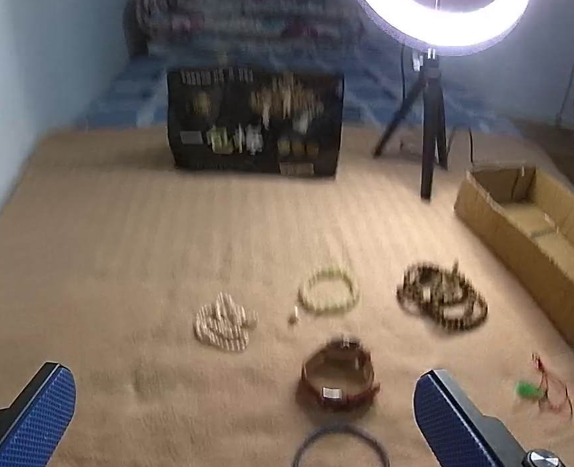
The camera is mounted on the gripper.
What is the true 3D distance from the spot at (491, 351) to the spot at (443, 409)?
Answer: 30.8 centimeters
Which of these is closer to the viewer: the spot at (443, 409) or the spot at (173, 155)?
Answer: the spot at (443, 409)
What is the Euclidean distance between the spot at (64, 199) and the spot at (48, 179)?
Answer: 7.3 centimeters
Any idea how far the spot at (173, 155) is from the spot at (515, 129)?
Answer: 79.3 centimeters
